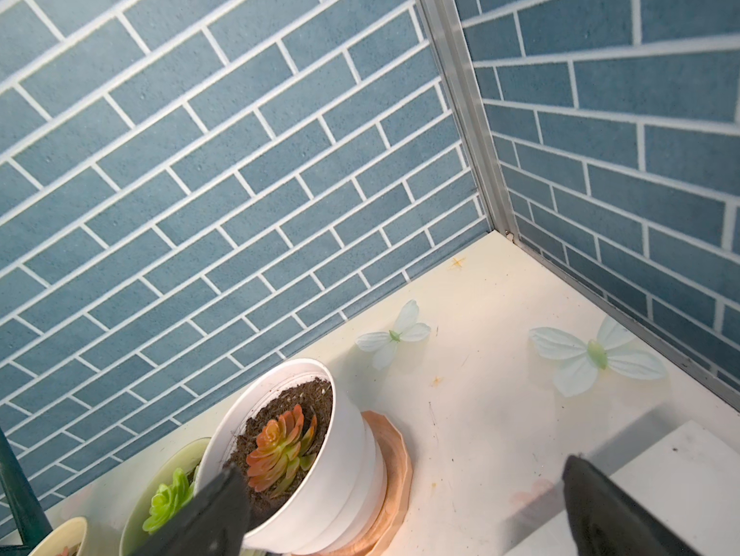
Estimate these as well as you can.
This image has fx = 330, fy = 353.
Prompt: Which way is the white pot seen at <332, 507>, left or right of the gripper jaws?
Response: left

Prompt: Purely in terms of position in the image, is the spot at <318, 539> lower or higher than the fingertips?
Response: lower

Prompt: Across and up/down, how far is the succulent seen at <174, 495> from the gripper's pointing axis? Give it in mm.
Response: 200 mm left and 194 mm down

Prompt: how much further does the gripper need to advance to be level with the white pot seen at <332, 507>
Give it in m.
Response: 0.080 m

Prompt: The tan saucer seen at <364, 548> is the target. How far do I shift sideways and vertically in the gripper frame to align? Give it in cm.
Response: 2.9 cm left and 22.1 cm down

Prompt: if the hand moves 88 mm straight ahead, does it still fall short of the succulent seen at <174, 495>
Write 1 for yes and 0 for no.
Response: 1

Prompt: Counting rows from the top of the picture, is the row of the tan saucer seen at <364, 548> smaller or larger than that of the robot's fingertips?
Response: larger

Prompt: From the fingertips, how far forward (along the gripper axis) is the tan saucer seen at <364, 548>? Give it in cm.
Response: 9.5 cm

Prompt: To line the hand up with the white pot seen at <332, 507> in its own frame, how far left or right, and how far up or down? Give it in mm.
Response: 47 mm left and 144 mm down

